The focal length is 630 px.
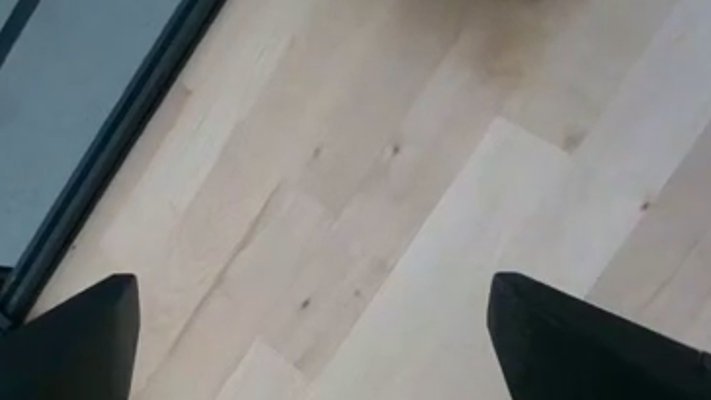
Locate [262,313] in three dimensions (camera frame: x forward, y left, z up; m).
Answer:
(0.405, 0.061, -0.073)

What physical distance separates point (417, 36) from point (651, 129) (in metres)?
0.144

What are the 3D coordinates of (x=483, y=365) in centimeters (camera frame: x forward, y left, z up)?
(36.9, -7.0, -9.3)

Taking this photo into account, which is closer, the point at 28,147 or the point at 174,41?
the point at 174,41

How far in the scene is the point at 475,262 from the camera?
379 millimetres

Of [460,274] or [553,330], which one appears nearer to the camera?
[553,330]

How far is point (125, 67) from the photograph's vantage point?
58.90 inches

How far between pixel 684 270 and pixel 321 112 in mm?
223

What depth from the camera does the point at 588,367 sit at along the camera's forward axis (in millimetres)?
84

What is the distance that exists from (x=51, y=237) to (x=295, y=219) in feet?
0.614

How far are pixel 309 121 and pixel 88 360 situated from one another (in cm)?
34.7

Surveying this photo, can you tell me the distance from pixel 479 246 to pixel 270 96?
6.63 inches

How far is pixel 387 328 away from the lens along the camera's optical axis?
1.263 ft

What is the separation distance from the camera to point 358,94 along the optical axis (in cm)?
41.3

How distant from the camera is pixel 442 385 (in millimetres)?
372

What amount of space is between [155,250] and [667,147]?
0.320 m

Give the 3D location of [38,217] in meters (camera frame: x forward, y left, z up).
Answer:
(1.486, 0.794, -0.045)

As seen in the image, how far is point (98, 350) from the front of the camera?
3.24 inches

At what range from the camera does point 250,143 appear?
42.6 centimetres

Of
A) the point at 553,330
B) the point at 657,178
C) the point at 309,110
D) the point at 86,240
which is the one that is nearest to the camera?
the point at 553,330

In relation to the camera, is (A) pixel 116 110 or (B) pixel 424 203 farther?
(A) pixel 116 110

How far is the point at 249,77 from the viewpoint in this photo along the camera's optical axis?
435 mm

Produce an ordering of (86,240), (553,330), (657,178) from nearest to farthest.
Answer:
(553,330), (657,178), (86,240)
